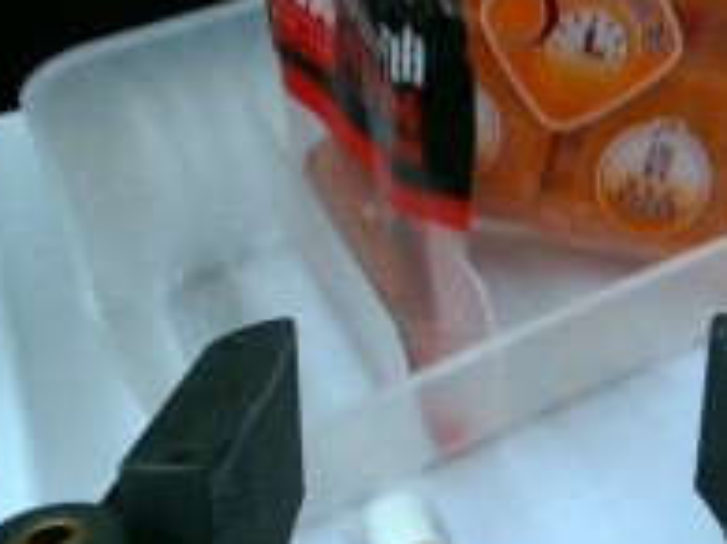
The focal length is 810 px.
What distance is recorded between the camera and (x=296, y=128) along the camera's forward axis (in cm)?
25.9

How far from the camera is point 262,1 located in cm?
27.3

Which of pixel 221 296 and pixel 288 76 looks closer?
pixel 288 76

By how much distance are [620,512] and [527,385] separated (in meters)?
0.044

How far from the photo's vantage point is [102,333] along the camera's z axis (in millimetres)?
178

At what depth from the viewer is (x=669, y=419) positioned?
0.784ft

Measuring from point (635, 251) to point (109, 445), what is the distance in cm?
18.3

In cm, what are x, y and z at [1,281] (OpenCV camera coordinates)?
(-14.2, 0.4, 33.2)

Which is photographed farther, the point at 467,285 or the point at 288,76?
the point at 288,76

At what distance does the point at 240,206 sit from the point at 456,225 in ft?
0.446

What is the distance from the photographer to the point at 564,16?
242 mm

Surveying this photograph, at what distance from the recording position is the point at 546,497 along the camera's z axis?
0.226 metres

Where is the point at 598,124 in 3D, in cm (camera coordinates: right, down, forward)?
(7.4, -4.6, 25.1)

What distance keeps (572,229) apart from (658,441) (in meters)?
0.076

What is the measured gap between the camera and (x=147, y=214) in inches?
11.60

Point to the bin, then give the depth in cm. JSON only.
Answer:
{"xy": [132, 154], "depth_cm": 28.2}

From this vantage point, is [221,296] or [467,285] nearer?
[467,285]

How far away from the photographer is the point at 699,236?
0.828ft
